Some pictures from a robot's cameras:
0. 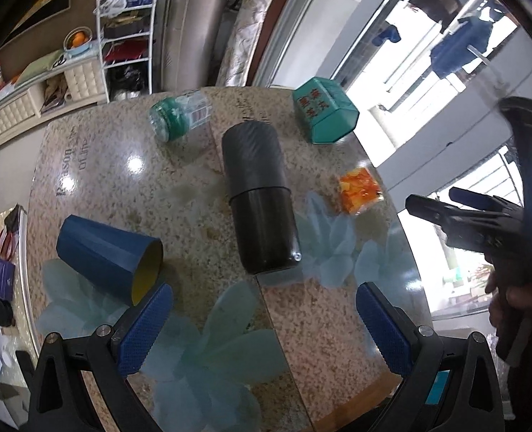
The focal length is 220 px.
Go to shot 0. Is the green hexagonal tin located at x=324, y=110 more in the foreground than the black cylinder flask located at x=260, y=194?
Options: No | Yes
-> No
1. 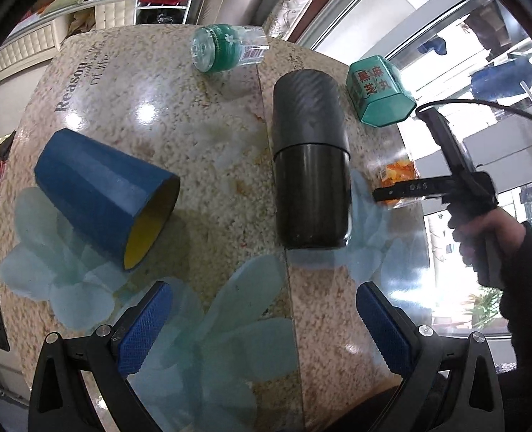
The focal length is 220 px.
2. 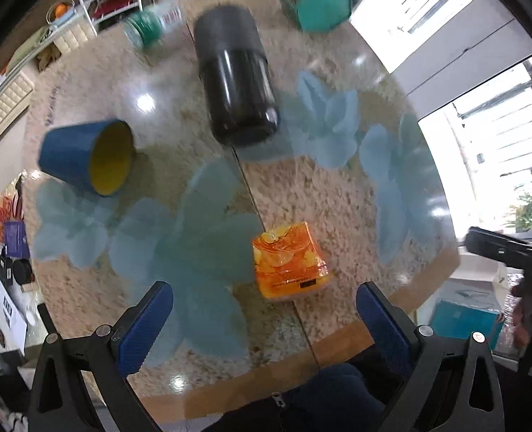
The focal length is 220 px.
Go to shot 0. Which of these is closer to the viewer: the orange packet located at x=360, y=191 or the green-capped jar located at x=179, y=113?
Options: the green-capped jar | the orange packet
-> the green-capped jar
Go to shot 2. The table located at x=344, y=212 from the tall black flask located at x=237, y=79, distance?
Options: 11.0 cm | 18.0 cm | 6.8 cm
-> 18.0 cm
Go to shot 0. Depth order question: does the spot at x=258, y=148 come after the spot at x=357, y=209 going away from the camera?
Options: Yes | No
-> No
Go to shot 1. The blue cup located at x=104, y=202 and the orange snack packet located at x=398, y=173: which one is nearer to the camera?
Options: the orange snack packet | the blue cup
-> the blue cup
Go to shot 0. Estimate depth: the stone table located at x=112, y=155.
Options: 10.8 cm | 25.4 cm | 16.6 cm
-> 25.4 cm
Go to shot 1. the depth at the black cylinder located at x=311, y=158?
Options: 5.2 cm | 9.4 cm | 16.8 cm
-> 16.8 cm
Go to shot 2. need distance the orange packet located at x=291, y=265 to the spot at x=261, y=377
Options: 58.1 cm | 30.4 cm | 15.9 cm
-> 15.9 cm
